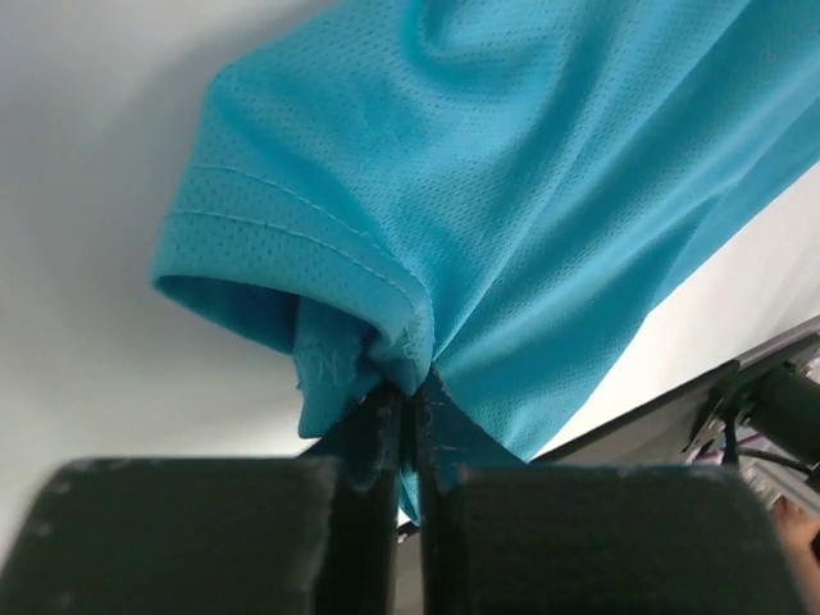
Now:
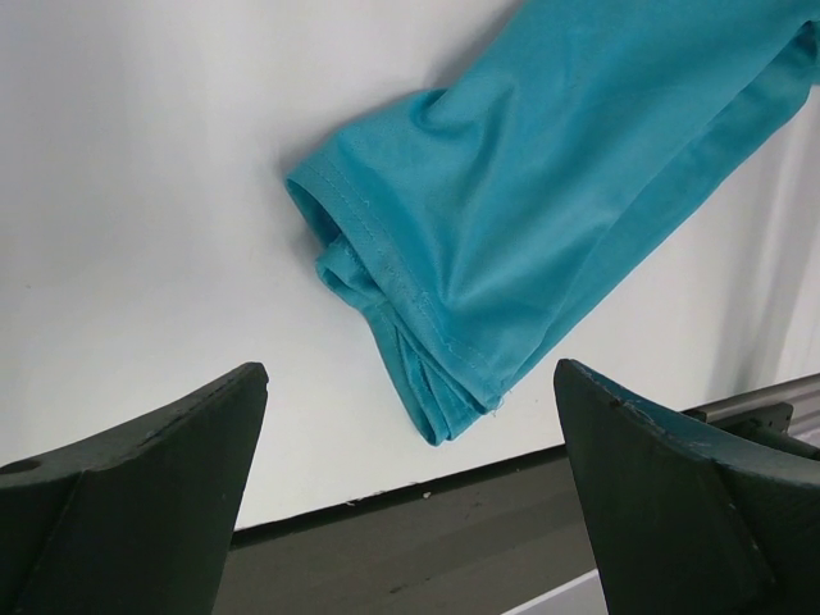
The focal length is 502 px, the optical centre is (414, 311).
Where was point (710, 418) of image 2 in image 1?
[743, 365]
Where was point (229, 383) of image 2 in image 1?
on the gripper
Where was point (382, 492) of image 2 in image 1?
hidden
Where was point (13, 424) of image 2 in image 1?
out of view
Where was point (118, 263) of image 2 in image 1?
out of view
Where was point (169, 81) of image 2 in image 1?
out of view
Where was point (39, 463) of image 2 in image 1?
on the gripper
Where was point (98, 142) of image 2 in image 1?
out of view
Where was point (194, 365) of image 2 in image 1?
out of view
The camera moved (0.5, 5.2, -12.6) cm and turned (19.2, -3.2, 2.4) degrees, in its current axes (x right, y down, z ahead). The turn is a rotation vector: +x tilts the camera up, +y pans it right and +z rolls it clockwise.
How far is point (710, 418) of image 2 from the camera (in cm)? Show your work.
Same point in image 1: (743, 365)
Lens distortion: small
Corrected for the turn = (743, 365) rotated by (-19.2, 3.2, -2.4) degrees = (826, 538)
Disparity in y = 538 − 418 = 120 px
Pixels from centre = 538 − 311 = 227 px
Depth = (focal length × move down − pixels from centre × move ahead) / disparity = (502 × 5.2 − 227 × (-12.6)) / 120 = (2610.4 − (-2860.2)) / 120 = 5470.6 / 120 = 45.6 cm
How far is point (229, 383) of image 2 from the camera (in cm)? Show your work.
Same point in image 1: it moves with the camera, so can't triangulate
Depth by eye ≈ 12.2 cm
